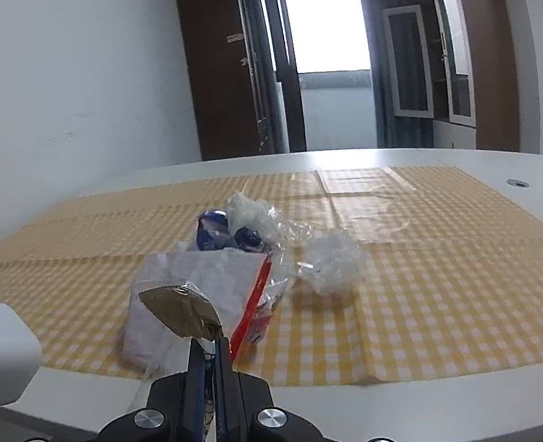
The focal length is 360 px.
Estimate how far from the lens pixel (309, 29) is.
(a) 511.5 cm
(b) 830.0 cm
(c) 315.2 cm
c
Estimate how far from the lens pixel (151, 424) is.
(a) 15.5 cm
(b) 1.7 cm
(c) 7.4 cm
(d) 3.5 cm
c
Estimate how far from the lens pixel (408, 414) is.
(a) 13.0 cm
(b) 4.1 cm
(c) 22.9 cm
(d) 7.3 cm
c
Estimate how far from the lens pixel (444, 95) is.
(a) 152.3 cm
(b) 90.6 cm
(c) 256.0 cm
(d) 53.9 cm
c
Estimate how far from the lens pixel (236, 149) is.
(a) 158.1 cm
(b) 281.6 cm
b
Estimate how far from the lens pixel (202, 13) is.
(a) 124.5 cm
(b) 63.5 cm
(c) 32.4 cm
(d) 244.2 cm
d
